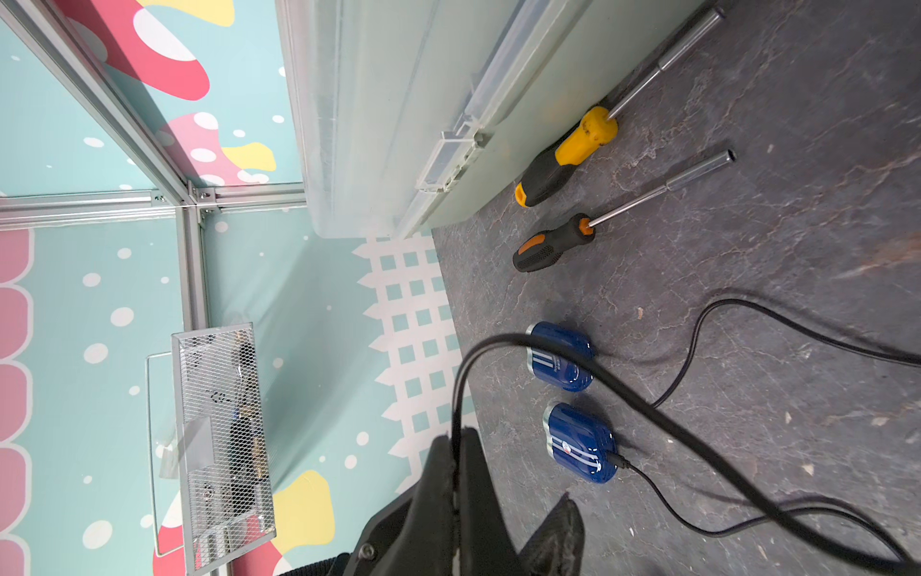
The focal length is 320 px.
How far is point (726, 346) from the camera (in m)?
0.196
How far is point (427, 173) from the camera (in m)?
0.252
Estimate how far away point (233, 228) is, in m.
0.599
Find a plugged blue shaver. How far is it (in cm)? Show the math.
Location: (580, 438)
Edge pixels: (566, 467), (594, 417)
Apparent size = sqrt((594 - 566)^2 + (467 - 417)^2) = 57 px
Actual size: about 5.5 cm
Distance from the camera = focal length * actual size / apparent size = 320 * 5.5 / 57 = 30.9 cm
